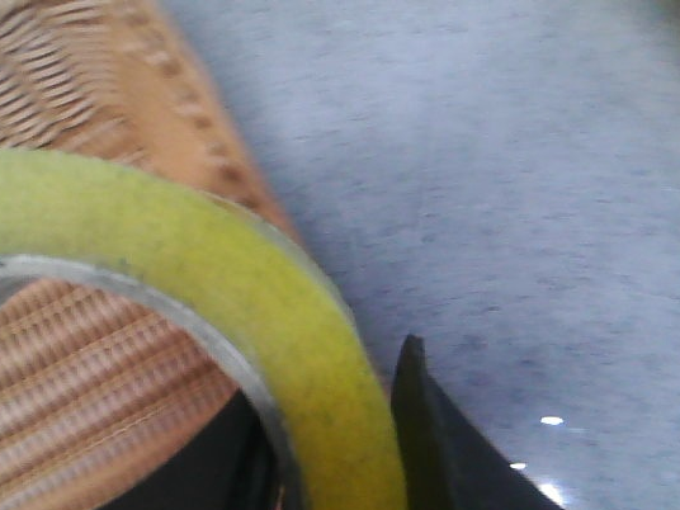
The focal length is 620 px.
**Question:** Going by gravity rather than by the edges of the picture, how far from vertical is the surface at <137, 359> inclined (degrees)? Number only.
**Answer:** 89

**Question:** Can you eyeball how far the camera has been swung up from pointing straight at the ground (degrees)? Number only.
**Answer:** 16

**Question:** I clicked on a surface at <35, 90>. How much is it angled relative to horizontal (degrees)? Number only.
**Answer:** 74

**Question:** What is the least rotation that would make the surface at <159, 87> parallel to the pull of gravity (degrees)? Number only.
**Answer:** 35

